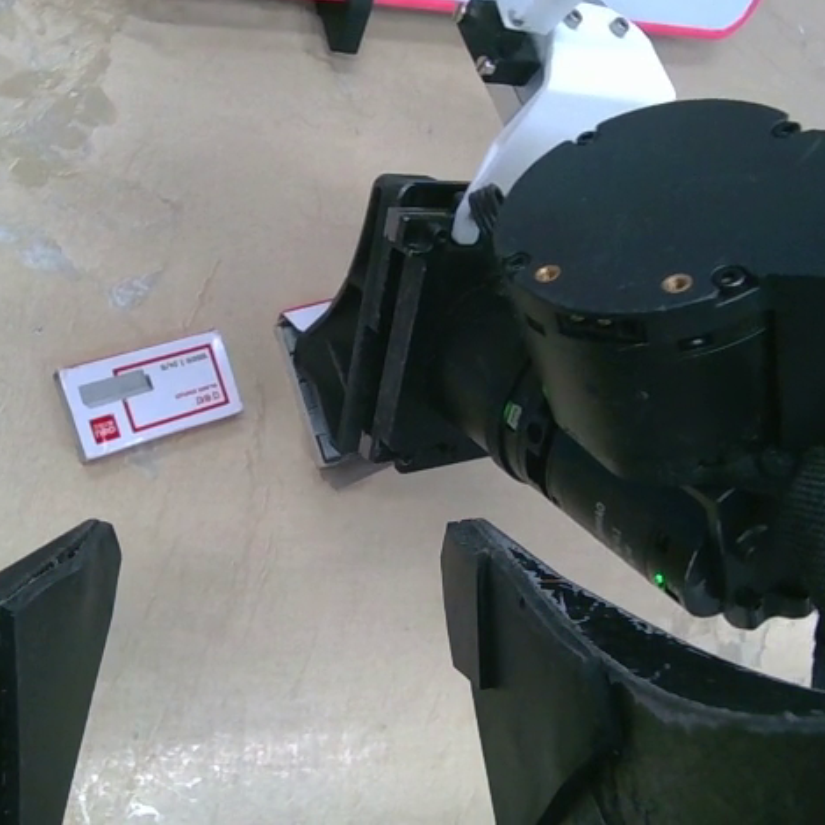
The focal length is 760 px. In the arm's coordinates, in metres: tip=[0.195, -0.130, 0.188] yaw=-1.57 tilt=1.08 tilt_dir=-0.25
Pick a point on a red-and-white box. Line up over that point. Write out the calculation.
Red-and-white box: at (144, 394)
Going straight down, the gripper lands at: (117, 548)
Offset right in the picture ≈ 0.003 m
Offset up in the picture ≈ 0.061 m
Picture right, in the arm's axes = (cos(yaw), sin(yaw)) = (cos(-1.57), sin(-1.57)) = (0.001, -1.000)
Picture up, in the arm's axes = (-sin(yaw), cos(yaw)) = (1.000, 0.001)
Move = offset right × picture right + offset up × picture up = 0.003 × (0.001, -1.000) + 0.061 × (1.000, 0.001) = (0.061, -0.003) m
Goal = tip + move = (0.195, -0.130) + (0.061, -0.003) = (0.256, -0.133) m
Length of the move = √(0.061² + (-0.003)²) = 0.061 m
Lined up before moving (within 0.02 m)? 0.061 ≥ 0.02, so no
